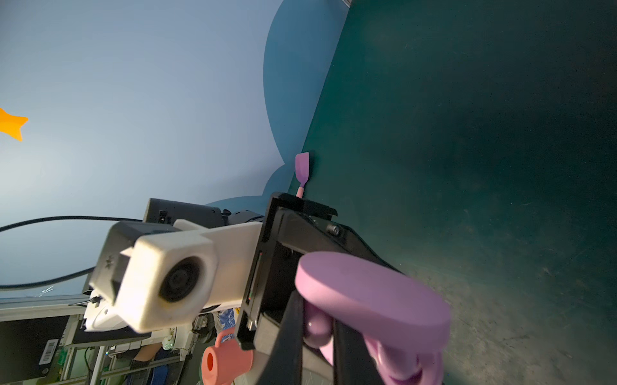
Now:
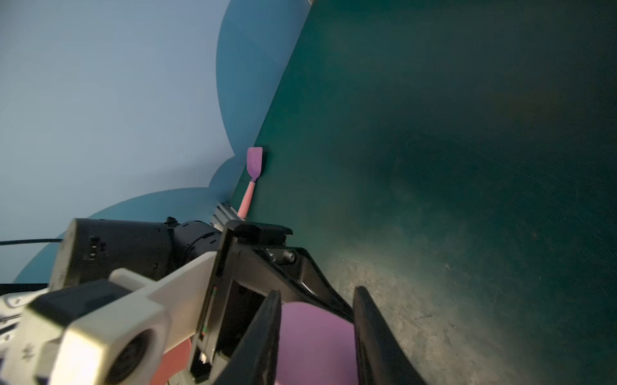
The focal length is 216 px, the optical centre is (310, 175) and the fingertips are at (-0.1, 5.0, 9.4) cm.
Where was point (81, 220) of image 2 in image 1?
[154, 199]
